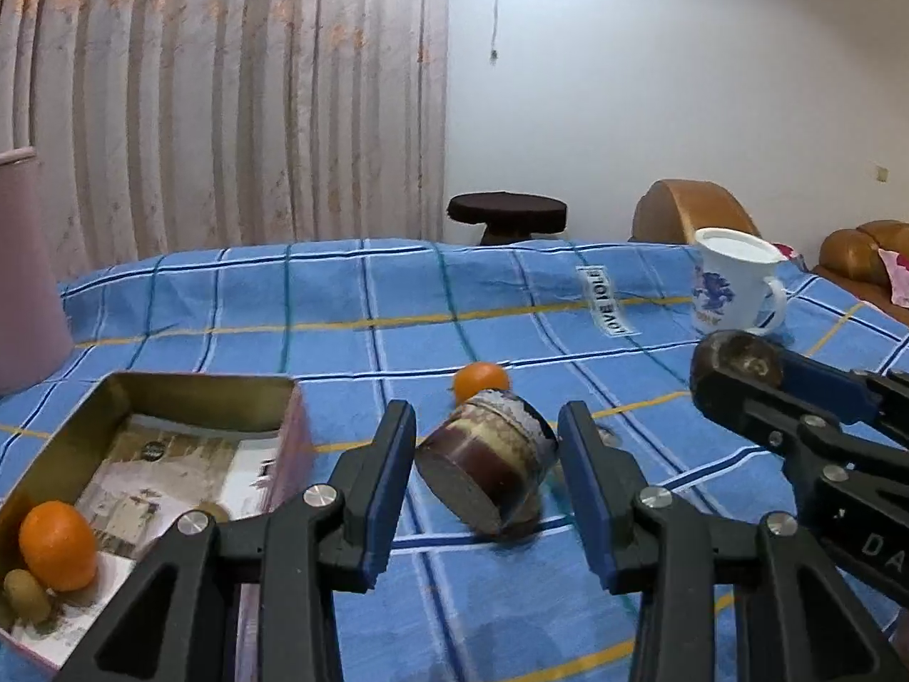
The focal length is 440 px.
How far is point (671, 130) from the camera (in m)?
2.282
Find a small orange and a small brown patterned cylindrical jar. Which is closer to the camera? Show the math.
Small orange: pixel (476, 376), depth ≈ 28.5 cm
Small brown patterned cylindrical jar: pixel (484, 463), depth ≈ 10.7 cm
Depths: 10.7 < 28.5
Answer: small brown patterned cylindrical jar
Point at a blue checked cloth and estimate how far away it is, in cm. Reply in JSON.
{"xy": [472, 637], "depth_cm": 13.7}
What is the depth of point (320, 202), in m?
1.610
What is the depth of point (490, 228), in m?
2.224
